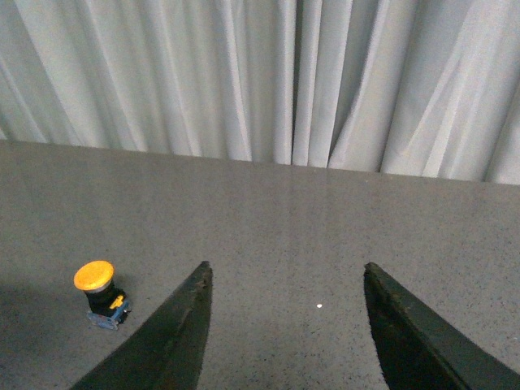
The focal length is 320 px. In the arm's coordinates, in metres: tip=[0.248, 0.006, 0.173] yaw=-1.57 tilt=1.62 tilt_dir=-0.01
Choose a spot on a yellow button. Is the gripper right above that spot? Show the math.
Yellow button: at (94, 275)
Going straight down, the gripper lands: below the image
Gap right in the image ≈ -0.176 m
Gap up in the image ≈ 0.169 m
Image right, in the arm's axes = (cos(yaw), sin(yaw)) = (cos(-1.57), sin(-1.57)) = (0.001, -1.000)
Image up, in the arm's axes = (-sin(yaw), cos(yaw)) = (1.000, 0.001)
Move = gap right × image right + gap up × image up = -0.176 × (0.001, -1.000) + 0.169 × (1.000, 0.001) = (0.169, 0.176) m
New position = tip + move = (0.248, 0.006) + (0.169, 0.176) = (0.417, 0.182) m
Length of the move = √(0.169² + 0.176²) = 0.244 m
Lined up (within 0.02 m)? 0.244 ≥ 0.02, so no
